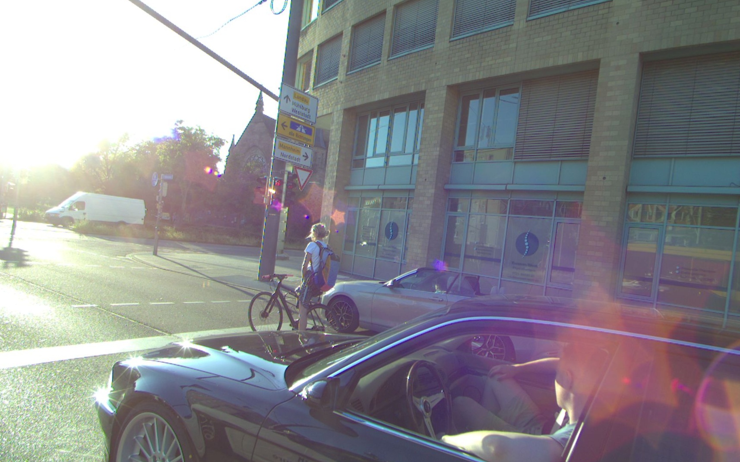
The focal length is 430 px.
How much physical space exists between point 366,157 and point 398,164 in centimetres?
219

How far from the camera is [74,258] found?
13779mm

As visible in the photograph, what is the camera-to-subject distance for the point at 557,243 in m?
12.4

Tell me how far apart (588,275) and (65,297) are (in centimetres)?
1161

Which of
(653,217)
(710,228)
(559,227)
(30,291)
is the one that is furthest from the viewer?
(653,217)

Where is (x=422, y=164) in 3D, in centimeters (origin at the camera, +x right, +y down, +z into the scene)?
(182, -223, 1489)

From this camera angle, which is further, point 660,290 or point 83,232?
point 83,232

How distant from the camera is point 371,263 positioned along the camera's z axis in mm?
17301

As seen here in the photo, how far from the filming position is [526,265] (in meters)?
12.8

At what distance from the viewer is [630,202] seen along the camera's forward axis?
11284mm

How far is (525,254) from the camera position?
12861 mm

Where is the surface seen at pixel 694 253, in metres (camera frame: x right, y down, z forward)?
(7.93, 0.53, 10.45)

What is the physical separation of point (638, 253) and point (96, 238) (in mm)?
25519

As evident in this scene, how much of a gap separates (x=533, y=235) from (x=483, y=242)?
1.64m

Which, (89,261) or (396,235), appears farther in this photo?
(396,235)

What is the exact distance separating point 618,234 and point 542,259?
225 cm

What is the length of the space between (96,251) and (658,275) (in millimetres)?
19934

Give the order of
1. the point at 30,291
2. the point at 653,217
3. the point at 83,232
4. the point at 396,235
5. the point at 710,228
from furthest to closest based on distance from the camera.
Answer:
the point at 83,232 > the point at 396,235 > the point at 653,217 > the point at 710,228 > the point at 30,291

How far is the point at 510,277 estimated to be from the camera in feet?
42.8

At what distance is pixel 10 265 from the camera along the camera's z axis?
1029cm

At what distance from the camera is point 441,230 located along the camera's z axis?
14740 mm

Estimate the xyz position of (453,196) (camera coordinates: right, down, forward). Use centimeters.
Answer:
(288, -114, 1474)

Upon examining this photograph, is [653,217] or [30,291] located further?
[653,217]
